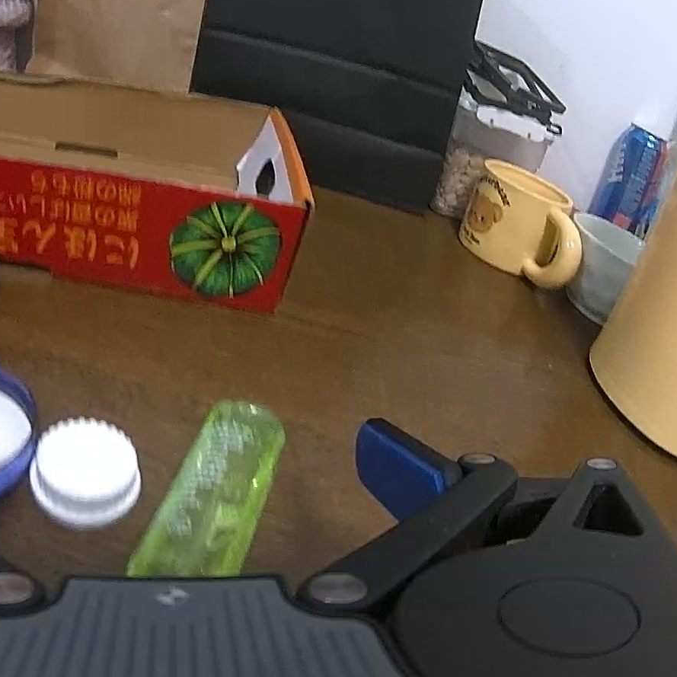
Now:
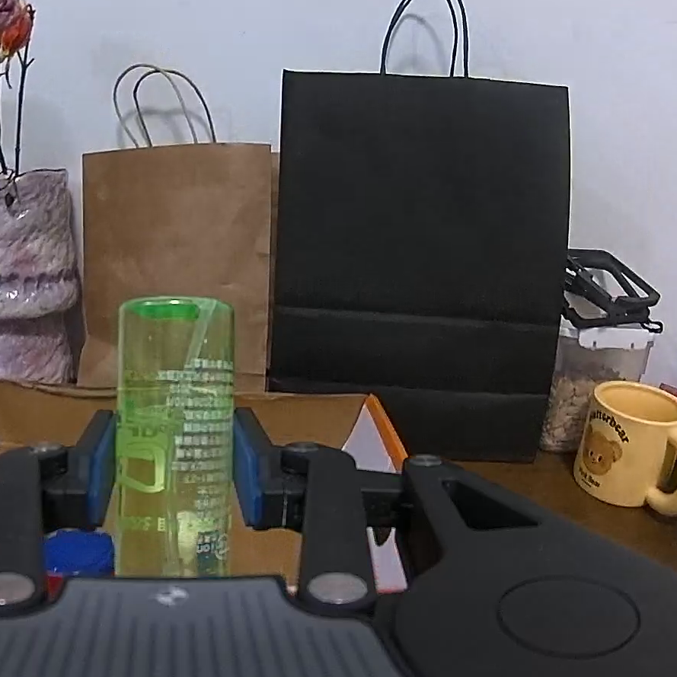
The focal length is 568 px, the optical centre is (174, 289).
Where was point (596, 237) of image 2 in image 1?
[516, 46]
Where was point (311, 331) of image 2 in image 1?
[232, 55]
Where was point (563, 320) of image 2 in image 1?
[463, 91]
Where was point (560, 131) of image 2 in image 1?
out of view
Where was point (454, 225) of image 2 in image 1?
out of view
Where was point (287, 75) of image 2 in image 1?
out of view
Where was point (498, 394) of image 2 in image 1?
[395, 143]
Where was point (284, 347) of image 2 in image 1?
[206, 66]
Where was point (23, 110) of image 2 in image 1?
out of view
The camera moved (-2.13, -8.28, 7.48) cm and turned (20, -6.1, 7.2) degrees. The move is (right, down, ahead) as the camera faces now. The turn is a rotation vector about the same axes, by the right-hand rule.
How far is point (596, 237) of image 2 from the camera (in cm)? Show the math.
Same point in image 1: (516, 46)
Lens distortion: too large to triangulate
Depth by eye ≈ 47.0 cm
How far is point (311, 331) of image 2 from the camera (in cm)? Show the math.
Same point in image 1: (232, 55)
Lens distortion: too large to triangulate
Depth by eye ≈ 47.2 cm
